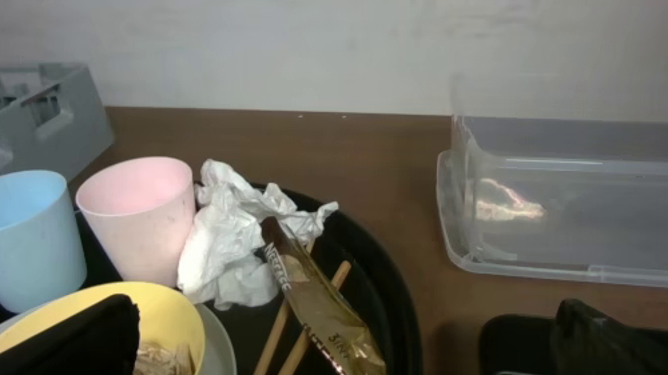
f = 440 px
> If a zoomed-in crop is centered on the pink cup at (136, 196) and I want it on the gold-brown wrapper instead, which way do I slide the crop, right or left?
right
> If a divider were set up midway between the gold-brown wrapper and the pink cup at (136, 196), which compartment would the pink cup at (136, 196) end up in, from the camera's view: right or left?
left
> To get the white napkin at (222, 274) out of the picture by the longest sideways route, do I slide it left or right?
right
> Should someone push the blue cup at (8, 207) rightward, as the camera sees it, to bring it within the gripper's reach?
yes
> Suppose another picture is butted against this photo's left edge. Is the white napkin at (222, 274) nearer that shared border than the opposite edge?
yes
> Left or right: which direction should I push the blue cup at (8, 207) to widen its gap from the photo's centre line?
left
